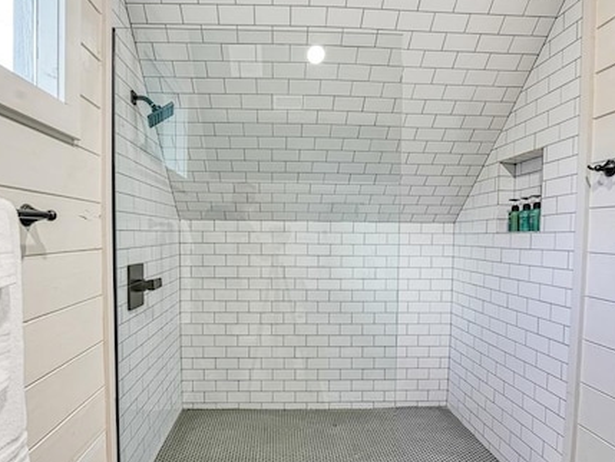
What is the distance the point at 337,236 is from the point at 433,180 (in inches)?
28.3

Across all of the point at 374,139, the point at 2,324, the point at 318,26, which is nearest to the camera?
the point at 2,324

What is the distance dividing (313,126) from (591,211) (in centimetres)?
136

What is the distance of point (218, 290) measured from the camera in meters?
2.46

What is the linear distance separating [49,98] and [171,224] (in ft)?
4.27

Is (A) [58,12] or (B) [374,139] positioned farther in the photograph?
(B) [374,139]

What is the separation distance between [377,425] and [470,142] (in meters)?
1.84

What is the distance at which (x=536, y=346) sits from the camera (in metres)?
1.78

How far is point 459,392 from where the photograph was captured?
246cm

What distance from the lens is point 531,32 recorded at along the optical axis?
1.83m

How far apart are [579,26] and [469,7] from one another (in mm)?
452

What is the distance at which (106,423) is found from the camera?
1.37 m

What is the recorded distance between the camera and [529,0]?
5.70ft

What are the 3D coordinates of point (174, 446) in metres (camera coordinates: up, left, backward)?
(-1.23, 0.76, -1.97)

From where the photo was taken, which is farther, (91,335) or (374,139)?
(374,139)

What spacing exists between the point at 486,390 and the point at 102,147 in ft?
7.82

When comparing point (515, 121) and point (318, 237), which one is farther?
point (318, 237)

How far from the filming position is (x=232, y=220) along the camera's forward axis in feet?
8.03

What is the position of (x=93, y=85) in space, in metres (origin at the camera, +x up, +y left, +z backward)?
(0.53, 0.79, -1.33)

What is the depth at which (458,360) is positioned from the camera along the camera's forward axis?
2.51 m

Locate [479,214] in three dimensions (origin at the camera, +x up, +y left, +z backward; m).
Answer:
(0.10, -1.10, -2.41)

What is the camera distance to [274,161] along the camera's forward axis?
2.25 meters

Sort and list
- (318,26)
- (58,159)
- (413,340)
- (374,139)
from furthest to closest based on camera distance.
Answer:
1. (413,340)
2. (374,139)
3. (318,26)
4. (58,159)
